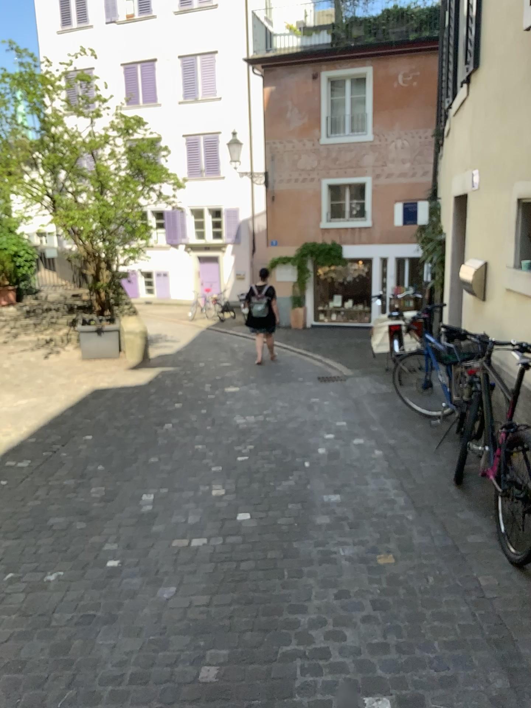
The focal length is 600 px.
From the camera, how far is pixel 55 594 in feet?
9.52

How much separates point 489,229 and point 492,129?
754 millimetres

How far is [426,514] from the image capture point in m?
3.58

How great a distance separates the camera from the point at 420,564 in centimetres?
300

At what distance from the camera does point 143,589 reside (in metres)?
2.91

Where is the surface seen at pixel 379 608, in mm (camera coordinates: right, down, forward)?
(496, 1133, 2635)

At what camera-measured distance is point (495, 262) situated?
15.2ft

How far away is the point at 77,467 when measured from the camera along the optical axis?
475cm

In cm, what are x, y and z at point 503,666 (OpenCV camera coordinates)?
(89, 119, 225)

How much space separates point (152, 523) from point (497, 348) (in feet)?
9.10

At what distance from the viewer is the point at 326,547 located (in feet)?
10.6

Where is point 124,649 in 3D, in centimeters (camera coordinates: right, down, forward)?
(-58, 122, 245)

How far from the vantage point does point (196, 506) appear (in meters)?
3.88

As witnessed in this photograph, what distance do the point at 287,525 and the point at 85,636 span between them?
134 centimetres

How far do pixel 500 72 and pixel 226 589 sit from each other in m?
4.03

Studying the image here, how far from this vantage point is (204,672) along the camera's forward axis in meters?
2.29

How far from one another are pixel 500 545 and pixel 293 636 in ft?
4.37
